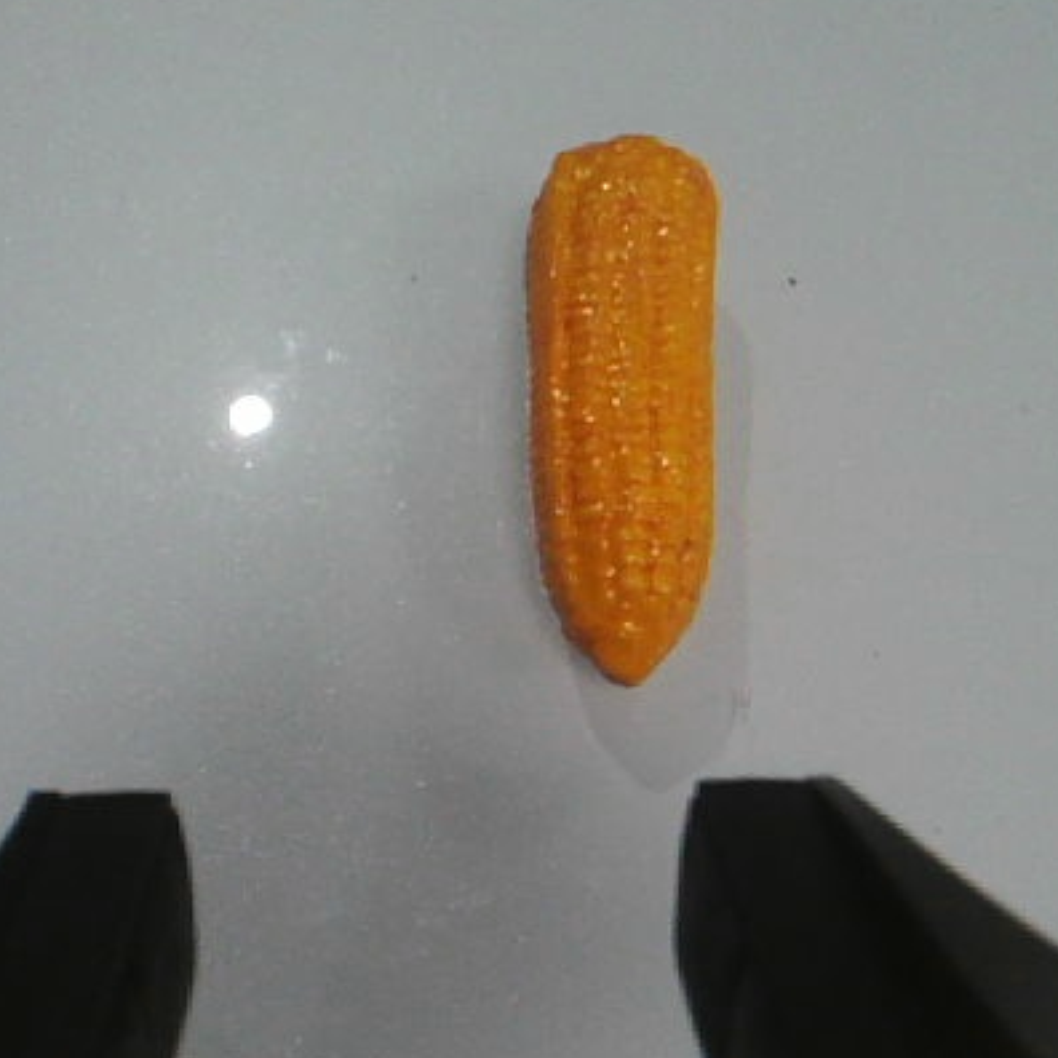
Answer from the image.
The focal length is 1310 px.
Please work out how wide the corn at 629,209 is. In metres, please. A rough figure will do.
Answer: 0.04 m
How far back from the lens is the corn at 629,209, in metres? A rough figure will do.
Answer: 0.31 m
